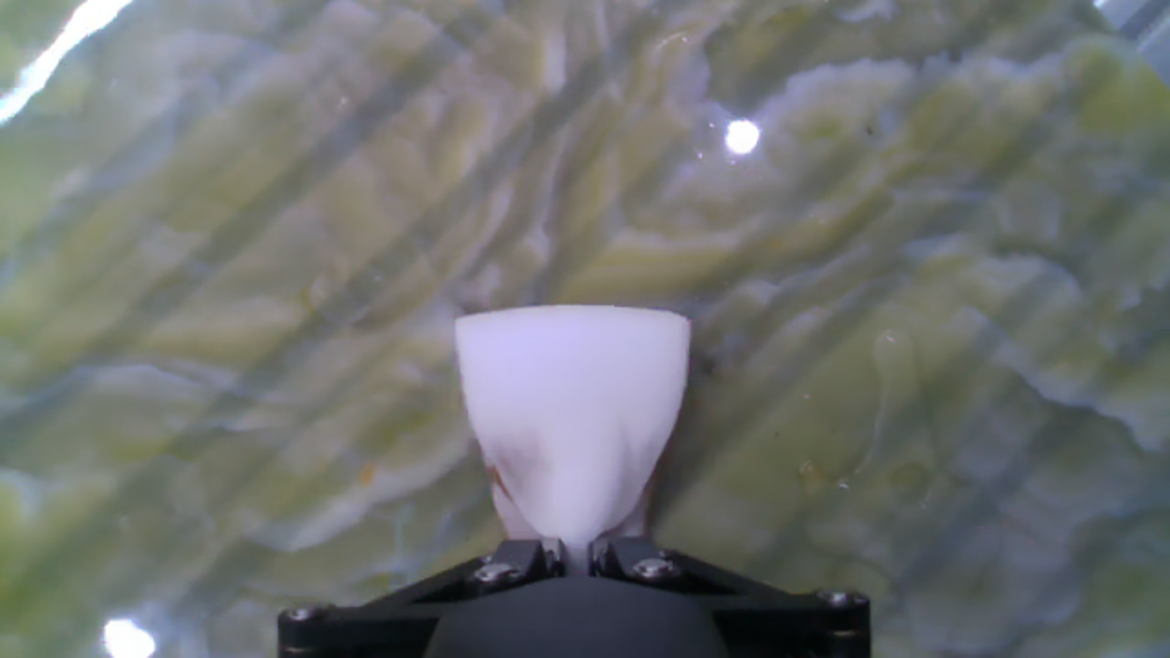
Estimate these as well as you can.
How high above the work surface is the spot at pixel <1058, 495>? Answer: Approximately 0.0 inches
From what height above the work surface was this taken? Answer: Approximately 10.8 inches
